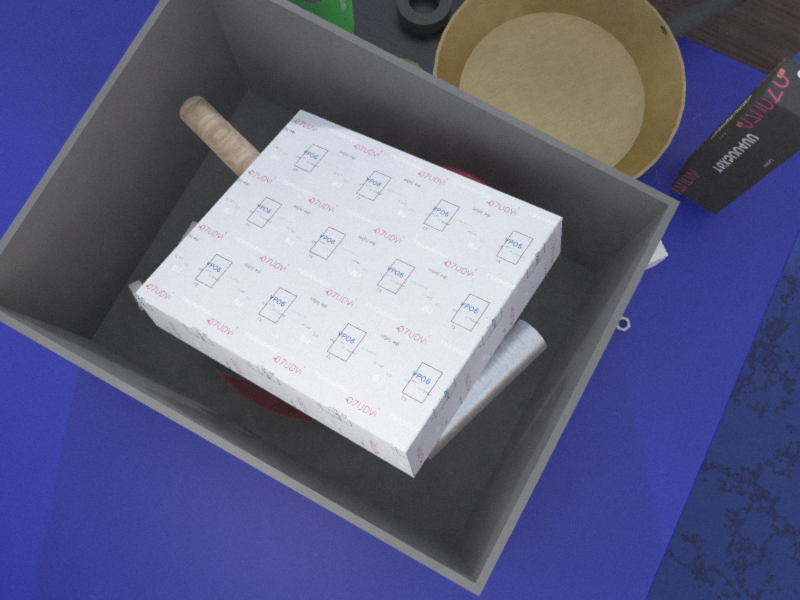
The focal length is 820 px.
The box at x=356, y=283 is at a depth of 547 millimetres.
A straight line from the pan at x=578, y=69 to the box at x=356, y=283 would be 411 millimetres long.
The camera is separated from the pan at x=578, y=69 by 824 millimetres.
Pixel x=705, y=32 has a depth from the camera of 1248 millimetres.
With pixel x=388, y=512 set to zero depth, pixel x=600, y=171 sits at -131 millimetres.
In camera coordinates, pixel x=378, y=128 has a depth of 731 millimetres.
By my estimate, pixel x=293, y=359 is 523 millimetres from the camera.
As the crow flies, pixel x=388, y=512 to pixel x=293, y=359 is 246 millimetres.
